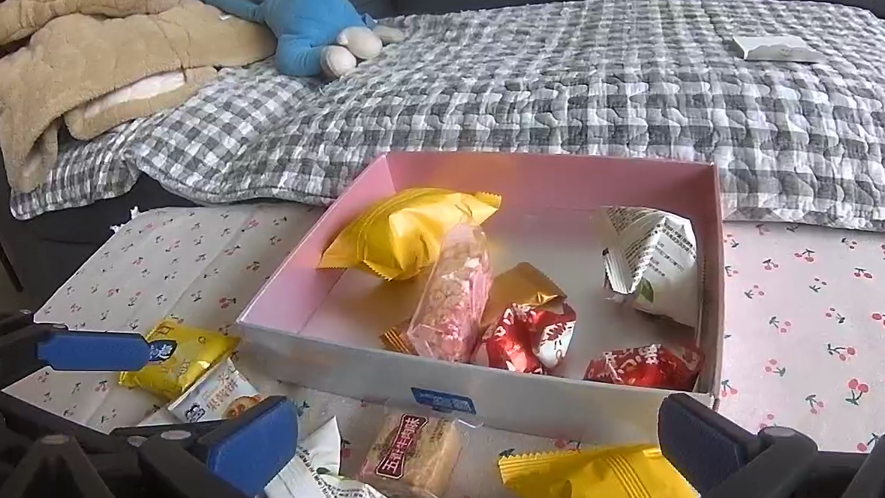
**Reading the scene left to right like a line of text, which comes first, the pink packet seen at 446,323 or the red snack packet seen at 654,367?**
the pink packet

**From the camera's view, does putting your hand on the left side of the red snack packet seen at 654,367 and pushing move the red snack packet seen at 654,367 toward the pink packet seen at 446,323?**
no

